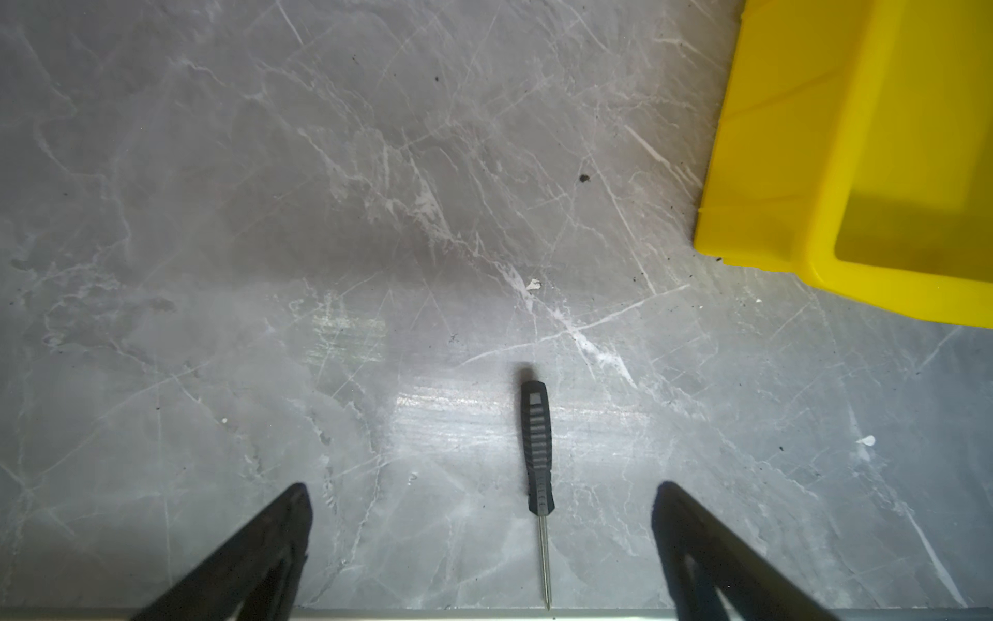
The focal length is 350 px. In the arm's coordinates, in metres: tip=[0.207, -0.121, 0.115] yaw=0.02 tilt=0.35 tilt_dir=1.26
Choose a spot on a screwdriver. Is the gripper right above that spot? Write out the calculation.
Screwdriver: at (538, 446)
Going straight down, the gripper lands at: (468, 374)
Error right in the image ≈ 0.036 m
Error up in the image ≈ -0.034 m
Image right, in the arm's axes = (cos(yaw), sin(yaw)) = (cos(0.02), sin(0.02)) = (1.000, 0.020)
Image up, in the arm's axes = (-sin(yaw), cos(yaw)) = (-0.020, 1.000)
Move = error right × image right + error up × image up = 0.036 × (1.000, 0.020) + (-0.034) × (-0.020, 1.000) = (0.037, -0.033) m
New position = tip + move = (0.207, -0.121) + (0.037, -0.033) = (0.244, -0.154) m
Distance to move = √(0.037² + (-0.033)²) = 0.050 m
Lined up (within 0.02 m)? 0.050 ≥ 0.02, so no
